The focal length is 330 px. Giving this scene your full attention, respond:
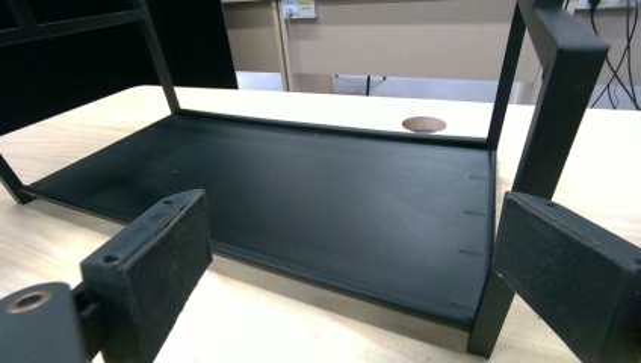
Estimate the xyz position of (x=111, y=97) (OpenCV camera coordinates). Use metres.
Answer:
(-0.339, -0.136, 0.529)

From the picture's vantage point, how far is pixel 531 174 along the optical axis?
8.8 centimetres

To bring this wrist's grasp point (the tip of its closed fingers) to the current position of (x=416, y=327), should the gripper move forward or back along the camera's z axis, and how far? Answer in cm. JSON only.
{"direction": "forward", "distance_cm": 4.9}

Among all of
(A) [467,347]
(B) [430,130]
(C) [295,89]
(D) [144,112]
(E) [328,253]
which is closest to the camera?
(A) [467,347]

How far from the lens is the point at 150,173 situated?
30.1cm

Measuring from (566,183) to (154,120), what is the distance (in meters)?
0.46

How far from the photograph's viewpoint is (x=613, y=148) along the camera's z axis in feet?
1.01

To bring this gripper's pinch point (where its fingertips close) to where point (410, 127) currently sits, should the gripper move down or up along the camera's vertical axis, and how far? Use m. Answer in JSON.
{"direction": "up", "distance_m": 0.064}

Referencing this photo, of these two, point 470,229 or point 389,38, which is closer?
point 470,229

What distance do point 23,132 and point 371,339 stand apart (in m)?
0.51

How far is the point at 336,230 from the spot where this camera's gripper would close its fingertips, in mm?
111

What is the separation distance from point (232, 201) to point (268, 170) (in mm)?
49

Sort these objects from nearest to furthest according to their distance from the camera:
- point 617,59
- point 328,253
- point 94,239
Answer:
1. point 328,253
2. point 94,239
3. point 617,59

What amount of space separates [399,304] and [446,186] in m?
0.12

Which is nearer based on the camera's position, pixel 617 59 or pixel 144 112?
pixel 144 112

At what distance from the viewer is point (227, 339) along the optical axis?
6.50 inches

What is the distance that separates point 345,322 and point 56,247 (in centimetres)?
23.0

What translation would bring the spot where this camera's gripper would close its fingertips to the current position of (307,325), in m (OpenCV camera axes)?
(-0.015, 0.068, 0.056)

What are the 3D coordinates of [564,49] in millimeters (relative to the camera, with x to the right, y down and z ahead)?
(63, -34, 84)

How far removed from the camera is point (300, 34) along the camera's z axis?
4.786 ft

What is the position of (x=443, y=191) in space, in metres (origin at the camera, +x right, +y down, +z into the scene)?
(0.094, 0.008, 0.251)

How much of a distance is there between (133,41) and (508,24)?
52.42 inches

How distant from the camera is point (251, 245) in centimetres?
21.2

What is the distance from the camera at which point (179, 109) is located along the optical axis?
0.42 metres

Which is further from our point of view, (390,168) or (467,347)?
(390,168)

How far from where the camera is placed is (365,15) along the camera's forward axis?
1.29 metres

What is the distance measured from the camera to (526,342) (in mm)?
153
